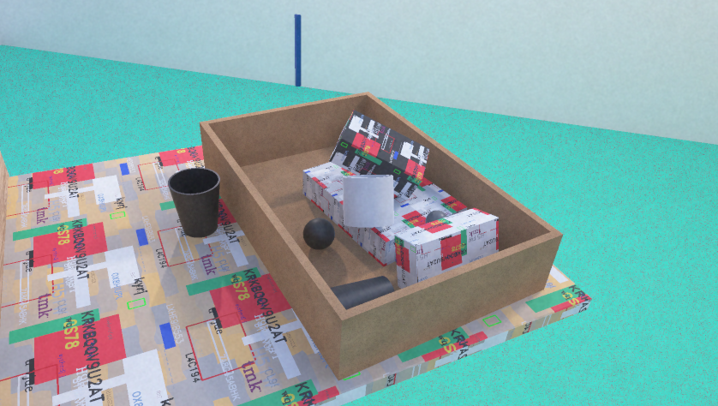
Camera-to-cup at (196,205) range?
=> About 933 mm.
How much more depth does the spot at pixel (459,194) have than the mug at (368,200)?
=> About 173 mm.
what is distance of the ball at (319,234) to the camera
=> About 936 mm.
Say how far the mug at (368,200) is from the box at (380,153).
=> About 134 mm.
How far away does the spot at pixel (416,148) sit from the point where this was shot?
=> About 1022 mm.
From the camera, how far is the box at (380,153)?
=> About 971 mm.
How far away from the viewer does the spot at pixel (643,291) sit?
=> About 2211 mm.
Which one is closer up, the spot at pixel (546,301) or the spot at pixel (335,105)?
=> The spot at pixel (546,301).
